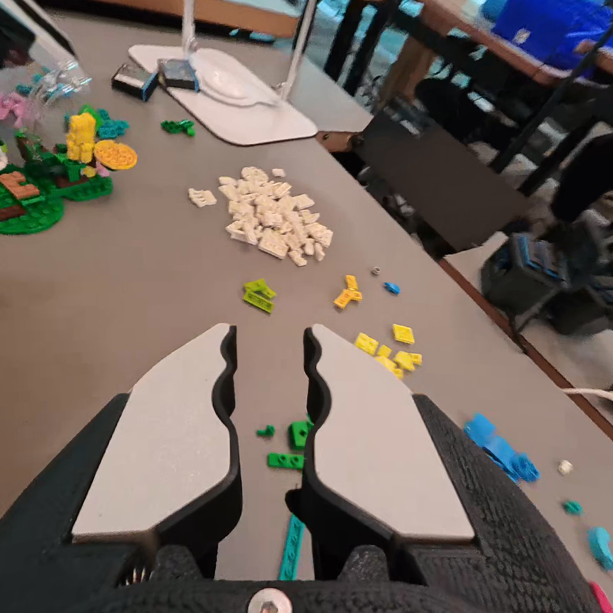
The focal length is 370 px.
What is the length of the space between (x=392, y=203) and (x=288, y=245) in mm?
339

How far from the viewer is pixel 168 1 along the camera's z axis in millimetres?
584

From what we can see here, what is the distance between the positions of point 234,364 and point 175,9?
677 mm

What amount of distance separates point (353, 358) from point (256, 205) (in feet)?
0.96

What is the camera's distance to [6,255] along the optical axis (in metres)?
0.24

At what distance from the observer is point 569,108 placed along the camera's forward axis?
1711 mm

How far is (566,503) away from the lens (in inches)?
10.81

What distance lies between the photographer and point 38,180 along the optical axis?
0.925 feet

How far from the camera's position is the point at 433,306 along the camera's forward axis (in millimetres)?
383

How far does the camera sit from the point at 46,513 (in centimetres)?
5.8

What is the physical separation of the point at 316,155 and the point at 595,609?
0.51 metres

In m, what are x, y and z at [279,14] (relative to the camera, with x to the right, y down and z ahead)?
(-0.054, -0.486, 0.702)

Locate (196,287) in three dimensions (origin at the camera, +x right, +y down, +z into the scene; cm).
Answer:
(-8.6, -1.3, 28.3)

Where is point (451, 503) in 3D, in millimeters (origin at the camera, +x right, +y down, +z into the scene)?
(26, 36, 67)

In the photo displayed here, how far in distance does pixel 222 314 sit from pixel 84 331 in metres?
0.09

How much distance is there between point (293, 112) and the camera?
557mm

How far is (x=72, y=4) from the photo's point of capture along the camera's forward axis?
0.55m
